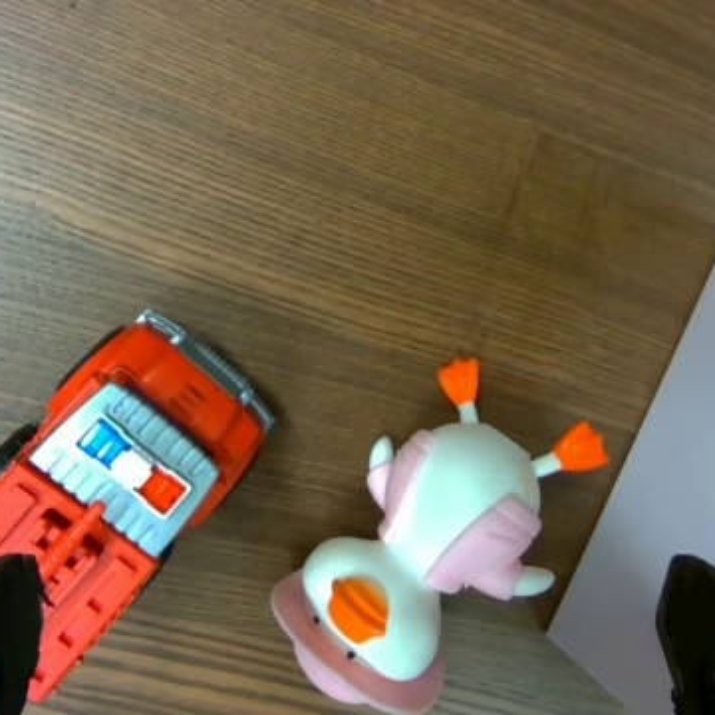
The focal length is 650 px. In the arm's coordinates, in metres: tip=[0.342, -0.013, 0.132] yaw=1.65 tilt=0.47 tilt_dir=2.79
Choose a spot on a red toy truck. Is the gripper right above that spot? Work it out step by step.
Red toy truck: pixel (100, 479)
Going straight down, the gripper lands at: (268, 439)
Gap right in the image ≈ -0.047 m
Gap up in the image ≈ 0.002 m
Image right, in the arm's axes = (cos(yaw), sin(yaw)) = (cos(1.65), sin(1.65)) = (-0.079, 0.997)
Image up, in the arm's axes = (-sin(yaw), cos(yaw)) = (-0.997, -0.079)
Move = gap right × image right + gap up × image up = -0.047 × (-0.079, 0.997) + 0.002 × (-0.997, -0.079) = (0.002, -0.047) m
Goal = tip + move = (0.342, -0.013) + (0.002, -0.047) = (0.344, -0.060) m
Length of the move = √(0.002² + (-0.047)²) = 0.047 m
Lined up (within 0.02 m)? 0.047 ≥ 0.02, so no
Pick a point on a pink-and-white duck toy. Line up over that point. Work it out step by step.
Pink-and-white duck toy: pixel (453, 487)
Going straight down, the gripper lands at: (268, 439)
Gap right in the image ≈ 0.056 m
Gap up in the image ≈ -0.010 m
Image right, in the arm's axes = (cos(yaw), sin(yaw)) = (cos(1.65), sin(1.65)) = (-0.079, 0.997)
Image up, in the arm's axes = (-sin(yaw), cos(yaw)) = (-0.997, -0.079)
Move = gap right × image right + gap up × image up = 0.056 × (-0.079, 0.997) + (-0.010) × (-0.997, -0.079) = (0.006, 0.057) m
Goal = tip + move = (0.342, -0.013) + (0.006, 0.057) = (0.348, 0.044) m
Length of the move = √(0.006² + 0.057²) = 0.057 m
Already lined up (within 0.02 m)? 0.057 ≥ 0.02, so no
